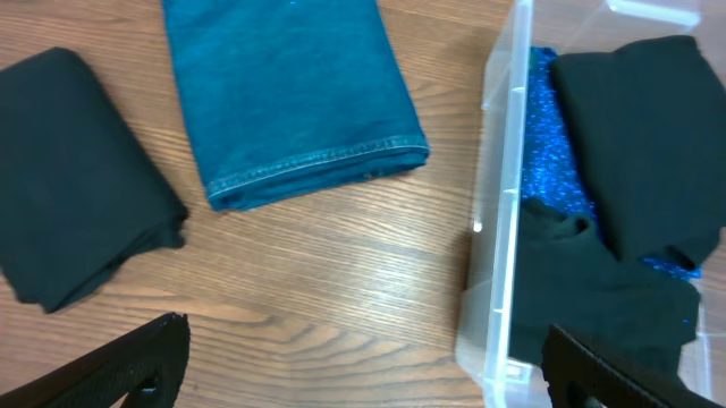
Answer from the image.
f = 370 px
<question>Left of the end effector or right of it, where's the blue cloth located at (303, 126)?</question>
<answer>Left.</answer>
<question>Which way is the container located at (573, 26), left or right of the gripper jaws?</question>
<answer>Right.</answer>
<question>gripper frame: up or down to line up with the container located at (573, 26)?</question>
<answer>Up.</answer>
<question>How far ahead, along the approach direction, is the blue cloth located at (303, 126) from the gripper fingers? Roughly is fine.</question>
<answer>~26 cm.</answer>
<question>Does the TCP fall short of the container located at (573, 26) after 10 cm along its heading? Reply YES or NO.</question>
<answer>YES.</answer>
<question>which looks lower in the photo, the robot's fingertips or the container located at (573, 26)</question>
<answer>The robot's fingertips.</answer>
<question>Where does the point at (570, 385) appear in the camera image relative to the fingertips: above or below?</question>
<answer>Below.</answer>
